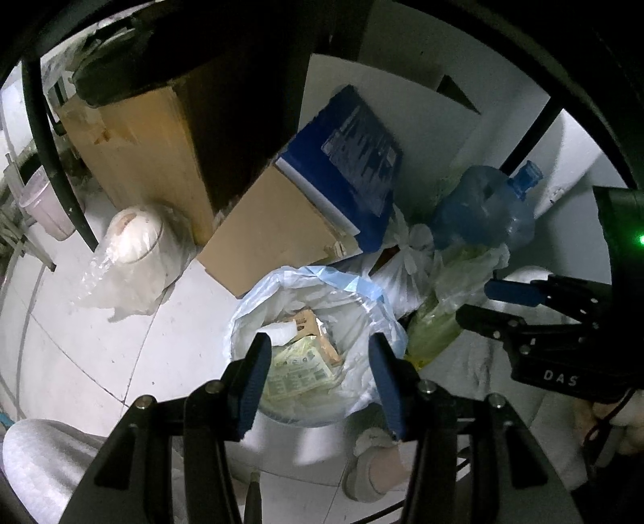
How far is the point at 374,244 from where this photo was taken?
1.067 feet

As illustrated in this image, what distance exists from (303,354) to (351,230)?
0.796 feet

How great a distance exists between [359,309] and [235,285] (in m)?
0.308

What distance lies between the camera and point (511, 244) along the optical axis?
1.454 feet

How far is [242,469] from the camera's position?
1.427ft

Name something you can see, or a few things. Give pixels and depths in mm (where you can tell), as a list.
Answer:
- blue box (354,161): 315 mm
- green printed wrapper (298,371): 404 mm
- crushed blue water jug (483,210)
- bagged white roll (133,238): 414 mm
- pale blue plastic bag (342,282): 365 mm

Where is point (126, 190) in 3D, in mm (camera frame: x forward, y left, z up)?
(480, 505, 224)

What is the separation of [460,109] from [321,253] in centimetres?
39.8

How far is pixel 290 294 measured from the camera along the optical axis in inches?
15.68

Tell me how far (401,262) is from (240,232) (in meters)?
0.273

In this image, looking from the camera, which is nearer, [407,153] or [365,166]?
[365,166]

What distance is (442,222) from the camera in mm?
593

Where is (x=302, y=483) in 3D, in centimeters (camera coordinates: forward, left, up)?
(44.3, 3.7, -50.6)

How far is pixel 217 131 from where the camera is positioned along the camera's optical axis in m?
0.384

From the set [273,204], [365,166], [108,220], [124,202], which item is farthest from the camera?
[108,220]

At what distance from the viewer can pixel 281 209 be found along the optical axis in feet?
0.973

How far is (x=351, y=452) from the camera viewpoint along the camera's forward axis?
0.447 metres

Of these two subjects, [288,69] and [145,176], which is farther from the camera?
[288,69]
